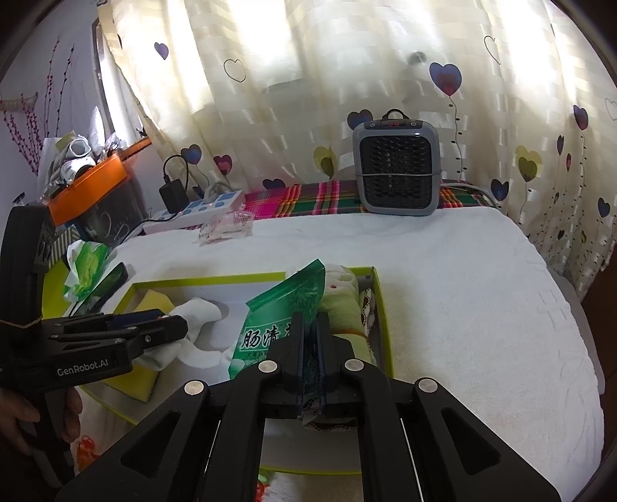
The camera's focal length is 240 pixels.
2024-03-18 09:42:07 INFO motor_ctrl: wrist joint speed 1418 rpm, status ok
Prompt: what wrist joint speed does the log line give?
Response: 1418 rpm

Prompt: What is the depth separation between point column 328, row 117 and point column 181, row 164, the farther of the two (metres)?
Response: 0.066 metres.

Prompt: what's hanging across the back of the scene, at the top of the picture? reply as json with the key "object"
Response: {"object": "curtain"}

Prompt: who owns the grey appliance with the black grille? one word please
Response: unknown

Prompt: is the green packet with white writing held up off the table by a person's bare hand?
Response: no, it's down at the black gripper in the tray.

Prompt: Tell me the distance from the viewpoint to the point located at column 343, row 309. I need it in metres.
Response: 0.142 metres.

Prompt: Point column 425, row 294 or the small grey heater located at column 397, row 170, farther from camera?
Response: The small grey heater located at column 397, row 170.

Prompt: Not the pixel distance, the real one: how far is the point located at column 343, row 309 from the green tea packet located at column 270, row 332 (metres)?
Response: 0.047 metres.

